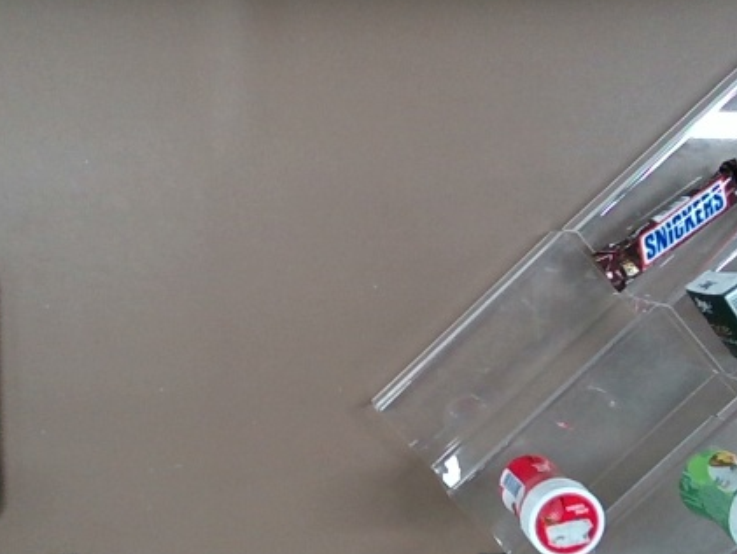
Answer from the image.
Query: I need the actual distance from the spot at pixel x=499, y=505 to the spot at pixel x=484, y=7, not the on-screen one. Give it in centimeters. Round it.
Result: The distance is about 42 centimeters.
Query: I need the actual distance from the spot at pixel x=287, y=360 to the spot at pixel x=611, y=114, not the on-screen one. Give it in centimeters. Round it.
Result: The distance is about 35 centimeters.
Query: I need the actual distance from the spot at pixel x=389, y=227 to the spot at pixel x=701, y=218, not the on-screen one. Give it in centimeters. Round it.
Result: The distance is about 25 centimeters.
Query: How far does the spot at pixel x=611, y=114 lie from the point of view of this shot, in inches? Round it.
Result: The spot at pixel x=611, y=114 sits about 25 inches away.
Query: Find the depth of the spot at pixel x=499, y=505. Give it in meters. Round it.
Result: That's 0.59 meters.
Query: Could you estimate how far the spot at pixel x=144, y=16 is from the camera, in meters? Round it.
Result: About 0.59 meters.
